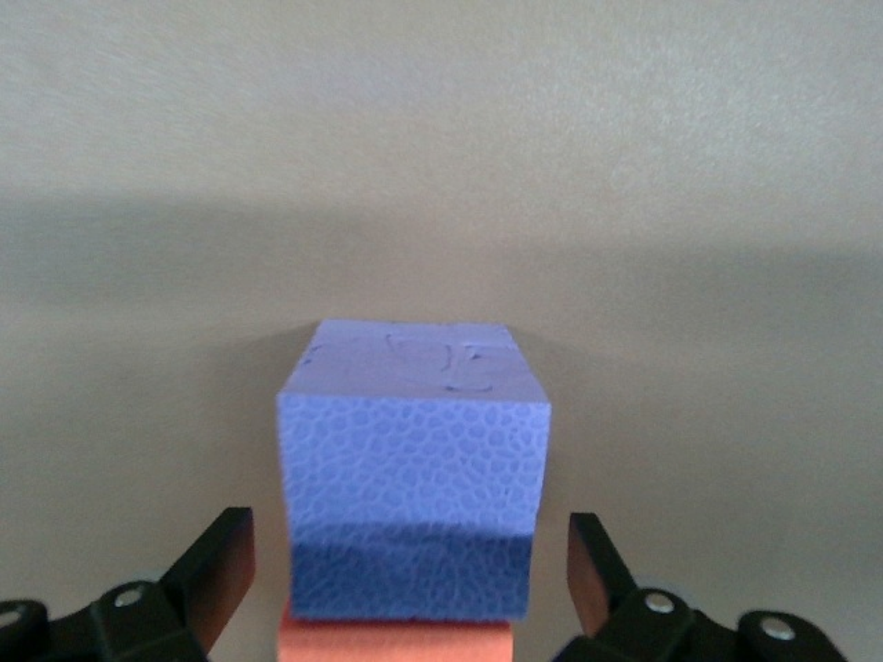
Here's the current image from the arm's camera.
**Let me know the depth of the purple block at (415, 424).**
11.6 cm

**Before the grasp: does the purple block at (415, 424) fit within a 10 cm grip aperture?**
Yes

